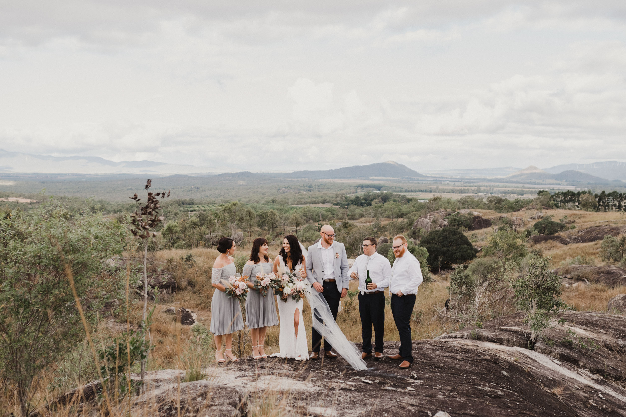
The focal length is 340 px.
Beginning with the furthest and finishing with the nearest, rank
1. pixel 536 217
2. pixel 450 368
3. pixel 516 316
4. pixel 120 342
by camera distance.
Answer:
pixel 536 217
pixel 516 316
pixel 450 368
pixel 120 342

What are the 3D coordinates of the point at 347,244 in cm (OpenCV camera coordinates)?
(439, 463, 4422)

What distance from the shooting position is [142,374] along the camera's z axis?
12.8ft

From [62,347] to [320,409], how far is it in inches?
145

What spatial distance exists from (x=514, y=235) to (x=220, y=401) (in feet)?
83.6

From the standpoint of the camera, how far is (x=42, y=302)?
14.8ft

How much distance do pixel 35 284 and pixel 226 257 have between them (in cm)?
290

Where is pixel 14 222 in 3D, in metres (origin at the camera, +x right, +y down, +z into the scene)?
(-4.04, 0.19, 4.67)

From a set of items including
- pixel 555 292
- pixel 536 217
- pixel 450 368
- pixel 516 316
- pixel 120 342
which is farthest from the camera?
pixel 536 217

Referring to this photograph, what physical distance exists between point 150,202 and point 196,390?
7.65ft

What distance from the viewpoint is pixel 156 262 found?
1853 centimetres

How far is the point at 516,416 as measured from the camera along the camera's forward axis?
13.7 ft

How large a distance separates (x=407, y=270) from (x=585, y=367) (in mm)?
4479

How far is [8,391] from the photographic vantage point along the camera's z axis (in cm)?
466

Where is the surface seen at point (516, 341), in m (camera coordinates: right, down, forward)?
(4.47, 2.93, 7.57)

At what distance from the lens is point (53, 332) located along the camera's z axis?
4715 mm

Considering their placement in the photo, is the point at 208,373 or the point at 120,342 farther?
the point at 208,373

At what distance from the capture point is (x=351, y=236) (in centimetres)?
4525

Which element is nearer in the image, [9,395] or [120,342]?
[120,342]

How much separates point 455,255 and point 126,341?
3188cm

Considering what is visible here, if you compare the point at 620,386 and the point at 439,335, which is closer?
the point at 620,386

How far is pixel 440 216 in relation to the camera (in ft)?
186

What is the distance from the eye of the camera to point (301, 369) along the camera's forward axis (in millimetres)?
5301
